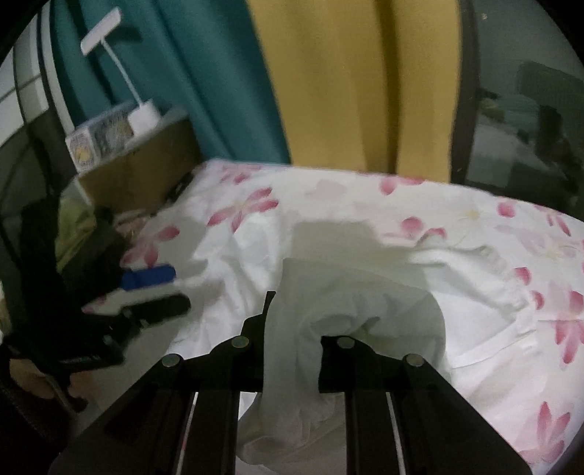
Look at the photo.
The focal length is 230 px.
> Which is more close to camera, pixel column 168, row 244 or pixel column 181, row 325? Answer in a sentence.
Pixel column 181, row 325 is the nearer one.
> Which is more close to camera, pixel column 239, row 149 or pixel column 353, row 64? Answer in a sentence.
Pixel column 353, row 64 is the nearer one.
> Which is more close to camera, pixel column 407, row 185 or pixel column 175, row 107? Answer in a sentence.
Pixel column 407, row 185 is the nearer one.
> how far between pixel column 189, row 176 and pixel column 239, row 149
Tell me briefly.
About 12.5 centimetres apart.
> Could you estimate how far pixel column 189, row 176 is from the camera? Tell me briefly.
Estimated at 42.8 centimetres.
